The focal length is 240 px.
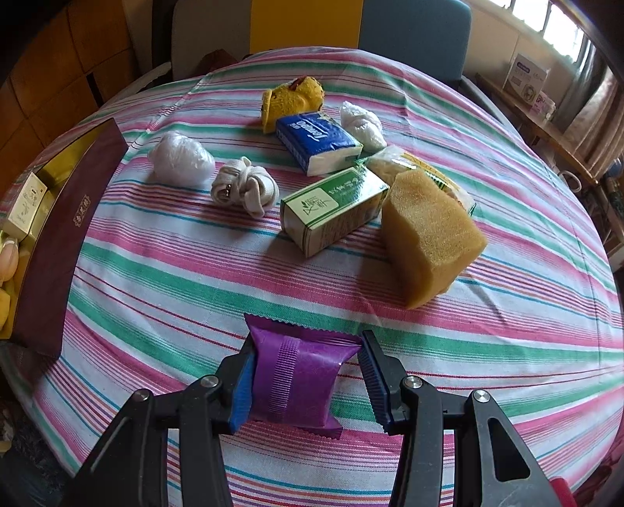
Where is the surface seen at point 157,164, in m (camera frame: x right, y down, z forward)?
(-0.138, -0.097, 0.168)

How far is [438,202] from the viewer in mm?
116

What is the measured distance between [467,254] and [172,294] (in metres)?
0.18

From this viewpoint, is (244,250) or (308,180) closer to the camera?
(244,250)

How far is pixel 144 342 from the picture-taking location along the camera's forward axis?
0.12 meters

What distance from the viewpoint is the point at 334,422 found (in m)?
0.10

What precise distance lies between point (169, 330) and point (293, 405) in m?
0.10

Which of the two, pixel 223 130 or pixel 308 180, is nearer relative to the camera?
pixel 308 180

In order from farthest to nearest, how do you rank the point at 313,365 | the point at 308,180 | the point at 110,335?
the point at 308,180 → the point at 110,335 → the point at 313,365

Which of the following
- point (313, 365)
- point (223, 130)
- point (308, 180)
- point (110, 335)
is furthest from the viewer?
point (223, 130)

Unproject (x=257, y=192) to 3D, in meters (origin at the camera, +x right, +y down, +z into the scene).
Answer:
(-0.036, -0.053, 0.150)

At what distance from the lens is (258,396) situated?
88 mm

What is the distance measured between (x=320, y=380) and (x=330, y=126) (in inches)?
8.19

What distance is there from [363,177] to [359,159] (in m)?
0.06

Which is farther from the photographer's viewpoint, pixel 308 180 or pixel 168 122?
pixel 168 122

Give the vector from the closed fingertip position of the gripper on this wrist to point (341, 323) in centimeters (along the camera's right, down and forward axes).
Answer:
(1.7, -0.5, 1.3)

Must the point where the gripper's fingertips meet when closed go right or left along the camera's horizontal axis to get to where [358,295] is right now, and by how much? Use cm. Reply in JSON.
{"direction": "right", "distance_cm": 2.9}

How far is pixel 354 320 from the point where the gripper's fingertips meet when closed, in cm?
3.0

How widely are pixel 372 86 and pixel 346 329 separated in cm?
33.6

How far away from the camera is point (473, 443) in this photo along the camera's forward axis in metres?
0.04

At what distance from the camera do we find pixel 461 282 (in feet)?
0.52

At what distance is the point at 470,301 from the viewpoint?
0.15 m

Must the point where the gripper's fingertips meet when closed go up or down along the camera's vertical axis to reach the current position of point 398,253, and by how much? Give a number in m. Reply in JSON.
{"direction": "up", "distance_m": 0.048}

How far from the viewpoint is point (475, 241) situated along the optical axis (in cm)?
10.0

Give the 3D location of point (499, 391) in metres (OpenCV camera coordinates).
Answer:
(0.138, 0.087, 0.118)

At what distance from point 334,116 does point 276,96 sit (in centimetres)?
8.0

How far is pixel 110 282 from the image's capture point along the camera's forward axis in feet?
0.46
